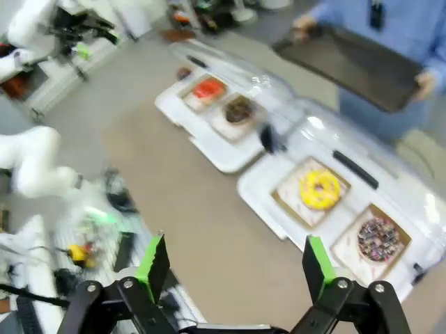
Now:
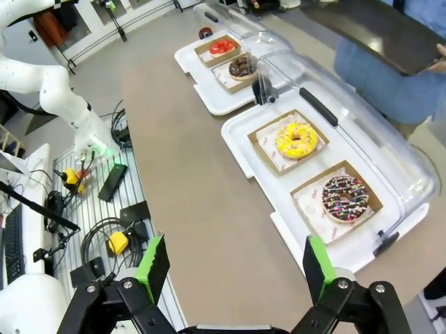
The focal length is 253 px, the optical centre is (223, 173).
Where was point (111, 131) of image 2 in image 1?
[106, 196]
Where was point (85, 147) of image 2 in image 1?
[84, 219]
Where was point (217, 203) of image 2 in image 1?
[255, 270]
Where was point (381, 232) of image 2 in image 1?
[416, 265]
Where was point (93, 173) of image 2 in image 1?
[98, 244]
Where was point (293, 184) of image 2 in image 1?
[328, 237]
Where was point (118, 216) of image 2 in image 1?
hidden
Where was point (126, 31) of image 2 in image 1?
[84, 71]
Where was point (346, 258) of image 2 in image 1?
hidden
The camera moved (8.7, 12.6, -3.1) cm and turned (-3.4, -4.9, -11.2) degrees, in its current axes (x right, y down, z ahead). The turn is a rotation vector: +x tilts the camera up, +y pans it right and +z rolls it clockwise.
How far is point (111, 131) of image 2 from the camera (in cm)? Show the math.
In image 1: (106, 196)
Lens distortion: too large to triangulate
Estimated depth ≈ 97.5 cm
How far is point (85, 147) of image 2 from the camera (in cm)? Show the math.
In image 1: (84, 219)
Lens distortion: too large to triangulate
Estimated depth ≈ 90.8 cm
